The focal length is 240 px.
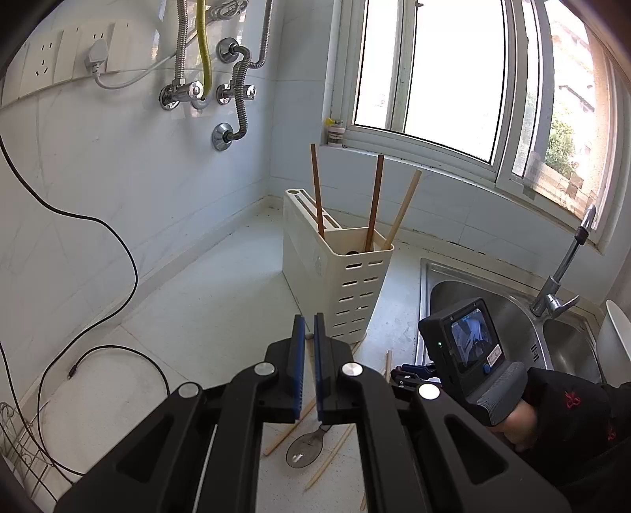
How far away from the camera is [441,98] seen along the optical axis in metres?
0.50

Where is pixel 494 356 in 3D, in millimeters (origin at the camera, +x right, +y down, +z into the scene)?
(174, 87, 171)

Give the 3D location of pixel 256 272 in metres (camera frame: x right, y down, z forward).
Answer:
(-0.110, 0.015, 0.476)

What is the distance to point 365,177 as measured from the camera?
1.988 feet

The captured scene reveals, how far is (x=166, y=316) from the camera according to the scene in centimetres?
35.6

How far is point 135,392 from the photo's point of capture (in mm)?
235

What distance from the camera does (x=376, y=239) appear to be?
0.29 meters

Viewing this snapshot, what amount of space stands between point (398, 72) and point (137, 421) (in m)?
0.93

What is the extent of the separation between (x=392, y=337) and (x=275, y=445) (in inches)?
9.66

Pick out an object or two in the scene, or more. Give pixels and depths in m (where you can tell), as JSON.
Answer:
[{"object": "tap", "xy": [568, 260]}, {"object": "black cable", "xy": [127, 252]}, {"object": "cream slotted utensil holder", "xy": [339, 276], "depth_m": 0.257}, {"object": "grey spoon", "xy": [306, 450], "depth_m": 0.213}, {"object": "wire rack", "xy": [20, 454]}]

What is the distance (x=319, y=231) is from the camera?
277 mm

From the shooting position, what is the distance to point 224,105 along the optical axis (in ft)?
1.36

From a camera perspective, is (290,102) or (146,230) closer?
(146,230)

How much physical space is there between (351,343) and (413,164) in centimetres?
46.8

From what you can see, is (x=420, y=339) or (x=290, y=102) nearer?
(x=420, y=339)

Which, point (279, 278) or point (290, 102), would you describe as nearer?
point (279, 278)

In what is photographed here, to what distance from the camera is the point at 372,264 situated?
26.4 centimetres

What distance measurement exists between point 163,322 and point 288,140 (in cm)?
56.1
